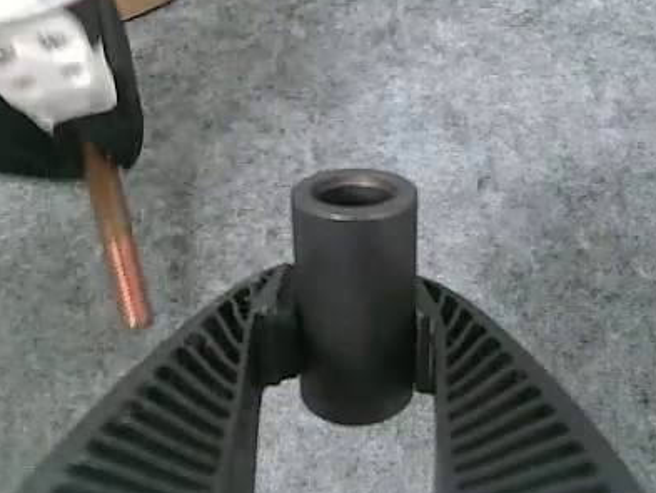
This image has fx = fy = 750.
> What size is the dark sleeve along its longest edge? Tell me briefly.
Best guess, 4.3 centimeters.
> Width of the dark sleeve greater than 4 centimeters? Reply YES or NO.
NO
> Tell me the distance from the camera to the dark sleeve. Tell me briefly.
Roughly 11.3 centimeters.
